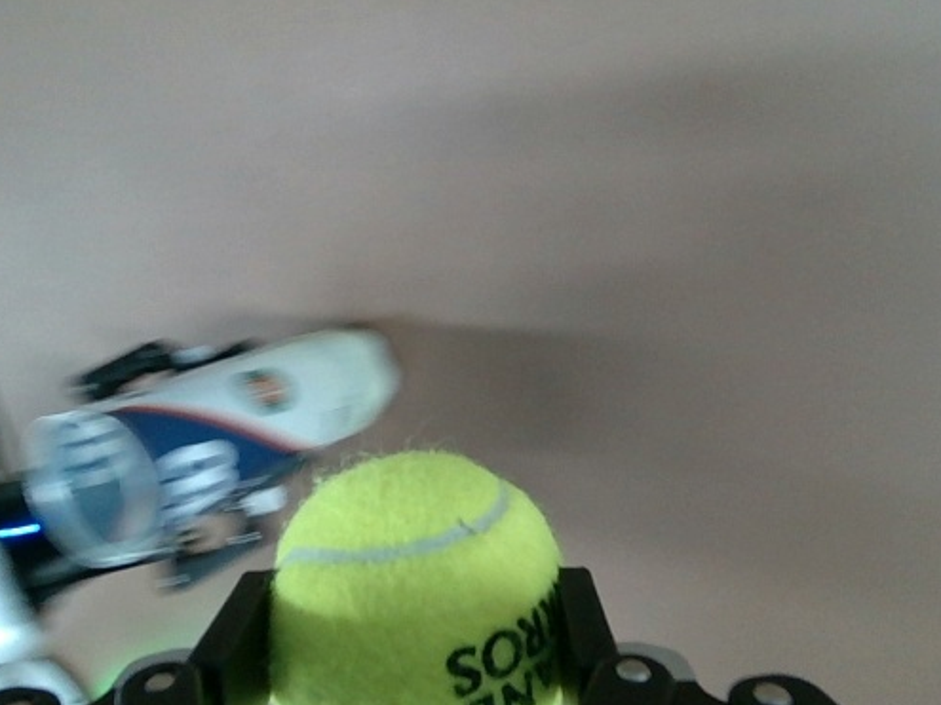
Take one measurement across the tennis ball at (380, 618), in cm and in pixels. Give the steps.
Real size ≈ 5.4 cm
Edge pixels: (272, 618), (557, 618)
Size in the image = 557 - 272 = 285 px
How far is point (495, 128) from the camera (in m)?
0.402
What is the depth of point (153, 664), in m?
0.115
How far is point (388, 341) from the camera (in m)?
0.490
